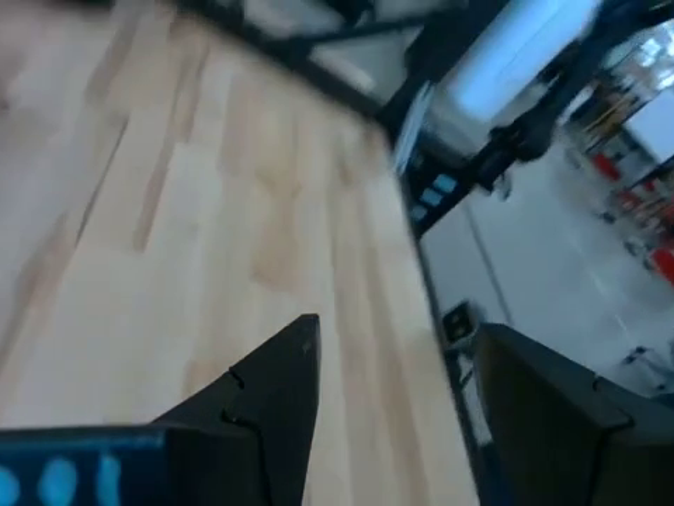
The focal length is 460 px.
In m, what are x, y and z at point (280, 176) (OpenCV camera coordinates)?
(-0.055, -0.074, 0.447)

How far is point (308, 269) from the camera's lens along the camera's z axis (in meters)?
0.400

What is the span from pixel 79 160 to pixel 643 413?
355mm

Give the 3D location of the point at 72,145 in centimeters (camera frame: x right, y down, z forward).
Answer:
(-18.6, -7.5, 32.8)

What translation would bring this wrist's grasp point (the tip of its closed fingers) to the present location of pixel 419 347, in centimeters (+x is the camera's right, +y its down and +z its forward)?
(6.3, 7.1, 32.3)

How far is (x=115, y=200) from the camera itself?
0.325m

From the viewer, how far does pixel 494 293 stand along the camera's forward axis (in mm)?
2078

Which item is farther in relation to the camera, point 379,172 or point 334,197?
point 379,172

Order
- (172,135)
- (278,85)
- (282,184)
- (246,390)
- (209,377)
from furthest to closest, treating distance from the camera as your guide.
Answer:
(278,85), (282,184), (172,135), (209,377), (246,390)

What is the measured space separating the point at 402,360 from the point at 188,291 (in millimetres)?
198

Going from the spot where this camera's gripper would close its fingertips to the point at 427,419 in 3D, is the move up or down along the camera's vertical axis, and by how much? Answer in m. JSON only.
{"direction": "down", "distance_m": 0.124}

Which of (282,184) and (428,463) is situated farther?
(282,184)

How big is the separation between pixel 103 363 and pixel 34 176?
0.132m

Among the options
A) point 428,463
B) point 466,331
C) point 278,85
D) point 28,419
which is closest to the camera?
point 28,419

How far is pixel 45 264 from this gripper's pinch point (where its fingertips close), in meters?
0.249

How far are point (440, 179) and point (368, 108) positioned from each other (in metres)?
0.201

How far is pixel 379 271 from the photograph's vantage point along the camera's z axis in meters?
0.460

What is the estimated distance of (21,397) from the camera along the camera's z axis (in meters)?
0.232

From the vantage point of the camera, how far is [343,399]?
34.7cm

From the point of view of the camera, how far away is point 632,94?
290.3 centimetres

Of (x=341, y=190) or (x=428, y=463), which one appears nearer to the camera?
(x=428, y=463)

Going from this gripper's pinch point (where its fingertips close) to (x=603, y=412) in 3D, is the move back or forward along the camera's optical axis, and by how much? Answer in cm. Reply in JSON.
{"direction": "back", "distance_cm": 4.7}

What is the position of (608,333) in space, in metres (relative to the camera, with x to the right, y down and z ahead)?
(1.527, 0.454, 2.457)

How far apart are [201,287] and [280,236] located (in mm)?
96

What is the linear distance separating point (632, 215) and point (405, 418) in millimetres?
3490

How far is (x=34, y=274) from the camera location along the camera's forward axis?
267 millimetres

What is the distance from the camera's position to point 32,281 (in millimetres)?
265
